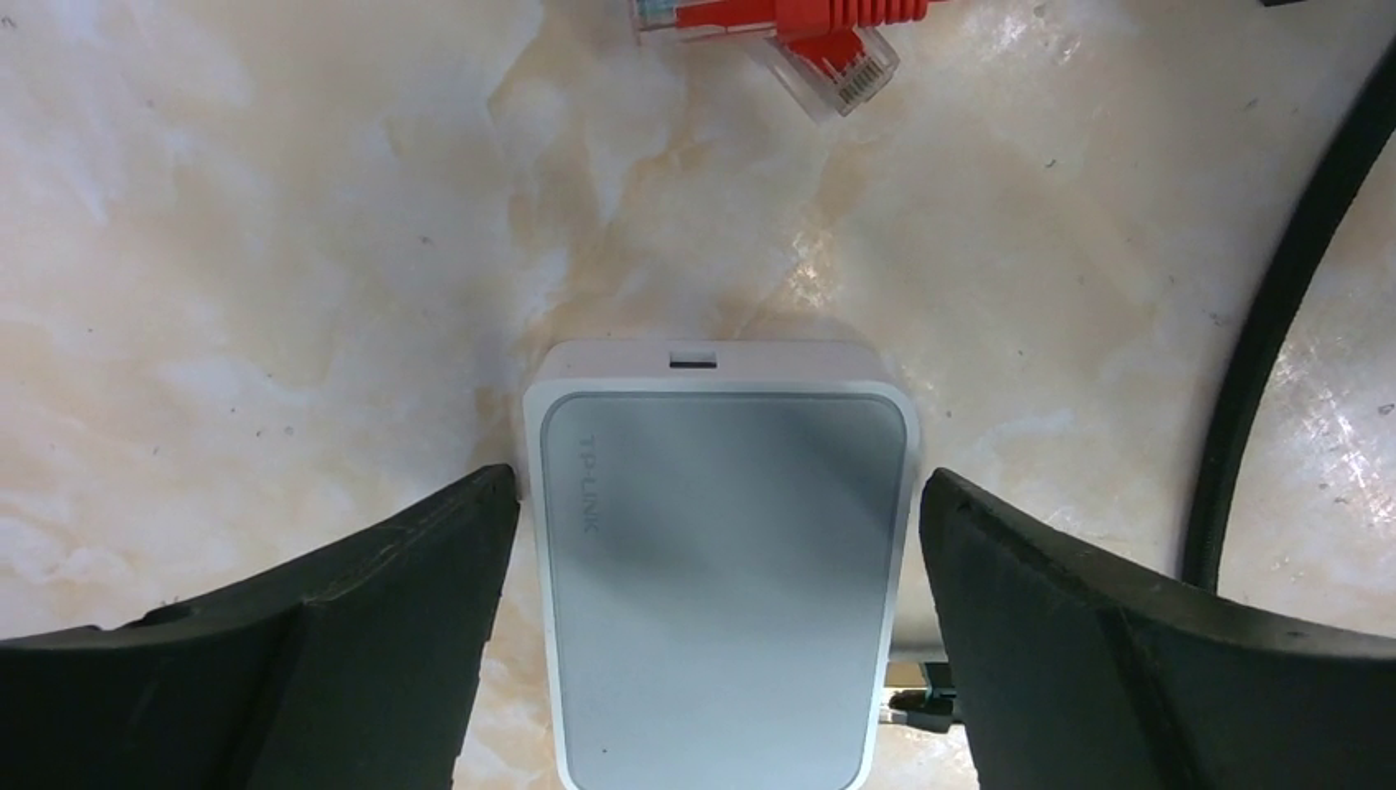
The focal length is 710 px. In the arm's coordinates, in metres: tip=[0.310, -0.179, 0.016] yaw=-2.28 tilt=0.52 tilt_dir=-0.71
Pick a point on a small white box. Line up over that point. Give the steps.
Small white box: pixel (725, 453)
Going straight down, the gripper lands at: (709, 487)
Error right in the picture: about 0.002 m
Error up in the picture: about 0.018 m
Picture right, in the arm's axes = (cos(yaw), sin(yaw)) = (cos(-2.28), sin(-2.28)) = (-0.651, -0.759)
Picture up, in the arm's axes = (-sin(yaw), cos(yaw)) = (0.759, -0.651)
Move = error right * picture right + error up * picture up = 0.002 * (-0.651, -0.759) + 0.018 * (0.759, -0.651) = (0.012, -0.013) m
Goal = tip + move = (0.310, -0.179) + (0.012, -0.013) = (0.322, -0.192) m
Distance to move = sqrt(0.012^2 + (-0.013)^2) = 0.018 m
Lined up before moving (within 0.02 m)? 0.018 < 0.02, so yes
